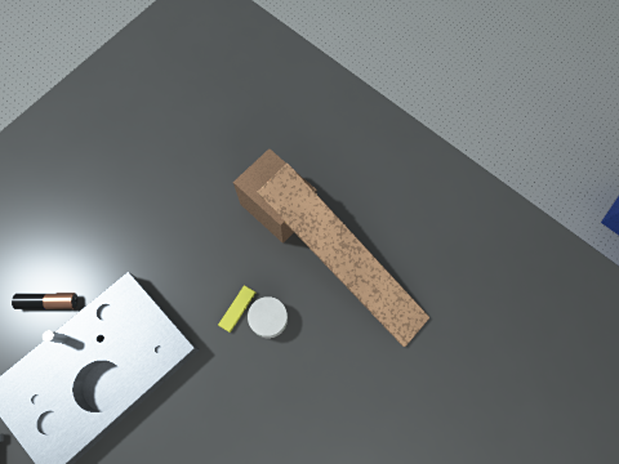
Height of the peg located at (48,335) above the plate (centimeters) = 3
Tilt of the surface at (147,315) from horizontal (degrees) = 0
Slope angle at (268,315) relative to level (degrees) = 0
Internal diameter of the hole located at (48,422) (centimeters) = 2
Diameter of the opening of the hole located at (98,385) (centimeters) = 5
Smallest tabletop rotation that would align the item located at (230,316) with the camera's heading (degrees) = 29
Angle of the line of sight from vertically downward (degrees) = 17
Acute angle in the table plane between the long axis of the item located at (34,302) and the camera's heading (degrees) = 87
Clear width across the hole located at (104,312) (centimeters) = 2
